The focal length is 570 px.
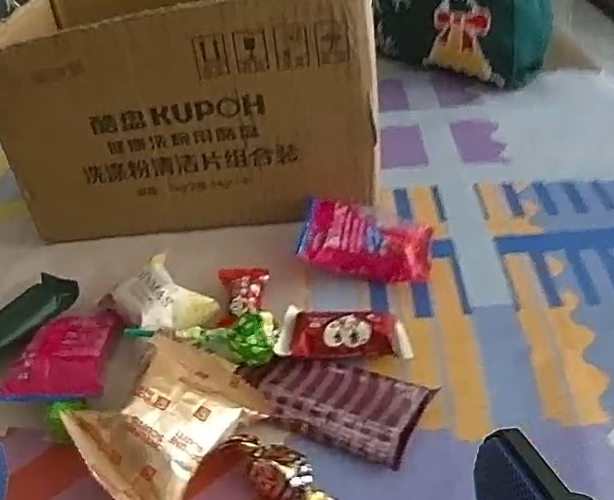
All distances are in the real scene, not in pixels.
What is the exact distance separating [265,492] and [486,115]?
1.161ft

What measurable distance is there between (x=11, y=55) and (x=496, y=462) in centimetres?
30.4

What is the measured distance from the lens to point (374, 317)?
0.888 ft

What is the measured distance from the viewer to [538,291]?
0.985 ft

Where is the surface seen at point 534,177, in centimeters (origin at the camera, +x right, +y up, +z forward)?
(16.2, 5.1, 38.0)

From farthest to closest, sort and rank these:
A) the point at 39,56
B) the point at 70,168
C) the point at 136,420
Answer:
the point at 70,168 → the point at 39,56 → the point at 136,420

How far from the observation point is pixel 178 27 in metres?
0.271

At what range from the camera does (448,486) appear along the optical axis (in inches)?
8.73

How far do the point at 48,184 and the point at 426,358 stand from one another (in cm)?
25.0

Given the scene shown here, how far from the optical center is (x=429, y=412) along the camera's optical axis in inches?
9.89

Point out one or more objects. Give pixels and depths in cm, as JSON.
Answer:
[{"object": "magenta packet", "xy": [363, 241], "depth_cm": 30.7}, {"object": "dark green packet", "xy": [9, 324], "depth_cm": 29.9}, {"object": "striped maroon packet", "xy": [340, 400], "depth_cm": 25.1}, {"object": "pink packet", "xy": [60, 356], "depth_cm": 25.9}, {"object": "open cardboard box", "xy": [183, 111], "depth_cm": 30.5}, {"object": "gold packet", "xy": [174, 431], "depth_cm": 21.8}]

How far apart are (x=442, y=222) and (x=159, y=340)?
7.44 inches

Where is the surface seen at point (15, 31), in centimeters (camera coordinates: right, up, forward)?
(-19.3, 15.0, 32.8)

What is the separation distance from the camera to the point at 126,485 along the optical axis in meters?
0.211

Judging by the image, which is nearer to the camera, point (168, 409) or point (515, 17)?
point (168, 409)

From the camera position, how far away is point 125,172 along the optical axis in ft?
1.087

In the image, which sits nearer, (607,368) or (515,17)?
(607,368)

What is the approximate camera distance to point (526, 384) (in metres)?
0.256
